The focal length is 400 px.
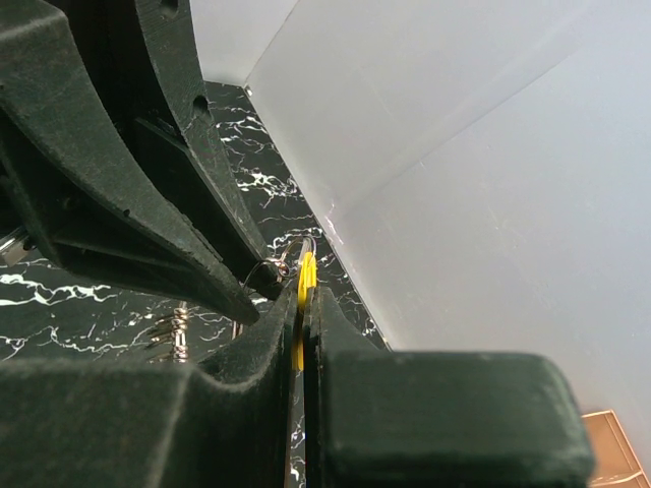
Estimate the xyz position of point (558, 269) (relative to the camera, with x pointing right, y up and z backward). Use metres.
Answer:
(0.355, -0.034, -0.605)

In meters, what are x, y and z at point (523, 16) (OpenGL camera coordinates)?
(0.288, 0.337, -0.577)

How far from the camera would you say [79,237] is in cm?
14.1

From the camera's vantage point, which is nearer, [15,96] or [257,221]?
[15,96]

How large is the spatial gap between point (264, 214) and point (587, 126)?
52.0 centimetres

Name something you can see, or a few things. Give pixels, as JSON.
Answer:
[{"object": "thin silver keyring", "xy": [278, 267]}, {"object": "yellow-orange key", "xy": [304, 281]}]

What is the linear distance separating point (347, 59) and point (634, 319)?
635 mm

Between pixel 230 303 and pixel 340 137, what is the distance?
2.250ft

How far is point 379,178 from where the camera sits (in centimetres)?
75.7

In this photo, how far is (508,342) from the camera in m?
0.667

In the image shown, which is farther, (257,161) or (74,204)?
(257,161)

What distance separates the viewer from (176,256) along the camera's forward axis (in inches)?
5.58

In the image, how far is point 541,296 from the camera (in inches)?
24.62

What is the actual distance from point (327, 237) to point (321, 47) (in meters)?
0.374

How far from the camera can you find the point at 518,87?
598 millimetres

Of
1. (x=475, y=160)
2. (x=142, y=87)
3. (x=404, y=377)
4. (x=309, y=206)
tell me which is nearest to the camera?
(x=404, y=377)

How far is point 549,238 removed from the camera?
606 millimetres

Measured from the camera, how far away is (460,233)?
68.6cm
